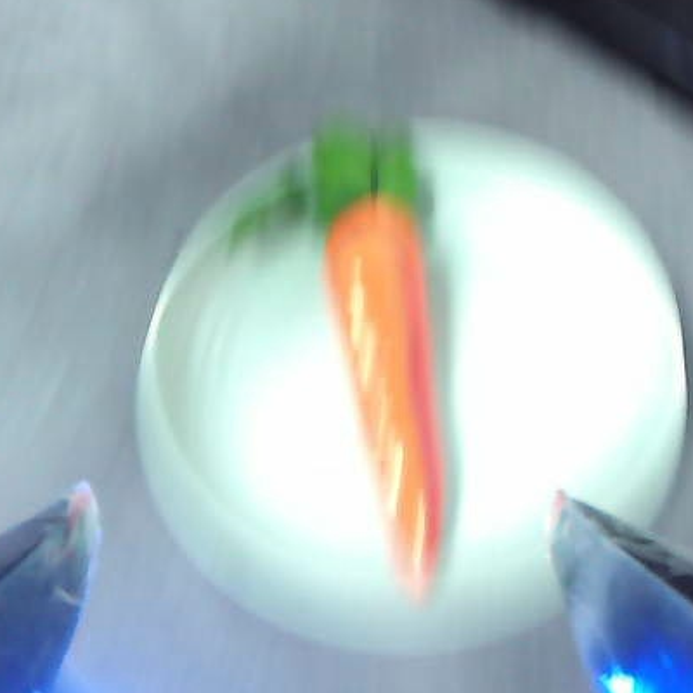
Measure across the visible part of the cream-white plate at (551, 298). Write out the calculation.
Actual size ≈ 20.7 cm
Edges: (145, 463), (677, 322)
Apparent size = √((677 − 145)² + (463 − 322)²) = 550 px
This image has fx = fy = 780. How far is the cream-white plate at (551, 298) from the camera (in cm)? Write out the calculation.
Depth = focal length × actual size ÷ apparent size = 780 × 20.7 ÷ 550 = 29.4 cm
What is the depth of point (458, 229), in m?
0.329
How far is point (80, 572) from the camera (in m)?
0.102
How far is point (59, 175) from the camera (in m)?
0.368
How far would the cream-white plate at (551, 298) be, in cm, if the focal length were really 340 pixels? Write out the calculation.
Depth = focal length × actual size ÷ apparent size = 340 × 20.7 ÷ 550 = 12.8 cm
